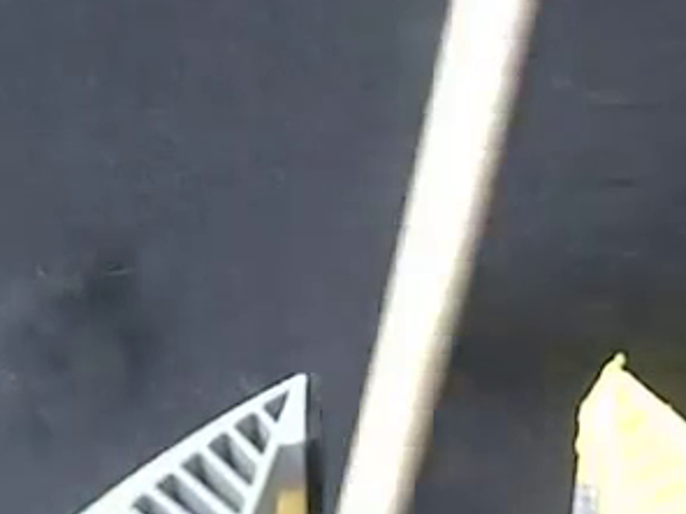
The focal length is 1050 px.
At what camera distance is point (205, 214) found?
0.161 metres

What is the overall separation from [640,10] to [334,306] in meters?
0.059

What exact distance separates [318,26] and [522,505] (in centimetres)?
7.4

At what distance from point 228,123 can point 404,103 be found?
0.028 meters

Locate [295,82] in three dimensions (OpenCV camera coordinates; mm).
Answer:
(-7, -25, 151)

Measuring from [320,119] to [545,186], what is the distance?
1.32 inches

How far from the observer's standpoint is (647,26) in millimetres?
132

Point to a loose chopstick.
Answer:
(466, 123)

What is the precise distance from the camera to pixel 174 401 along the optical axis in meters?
0.168

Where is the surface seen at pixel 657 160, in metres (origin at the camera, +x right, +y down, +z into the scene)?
(0.040, -0.012, 0.134)

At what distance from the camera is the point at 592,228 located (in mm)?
138

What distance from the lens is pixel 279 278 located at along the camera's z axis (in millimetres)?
157

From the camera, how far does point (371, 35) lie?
0.477ft

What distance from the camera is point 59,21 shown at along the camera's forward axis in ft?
0.553

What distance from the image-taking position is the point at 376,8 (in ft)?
0.475
